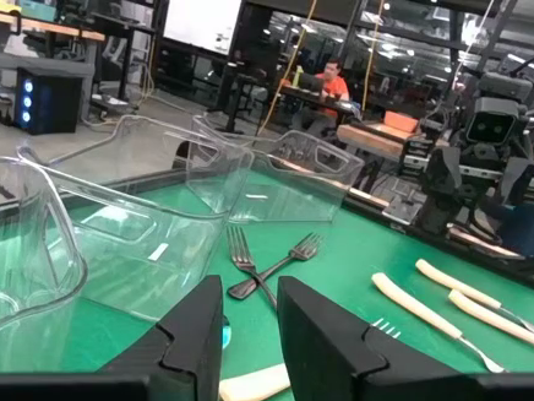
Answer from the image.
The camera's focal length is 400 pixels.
end effector to the shiny fork handle at column 243, row 288 axial: 25.5 centimetres
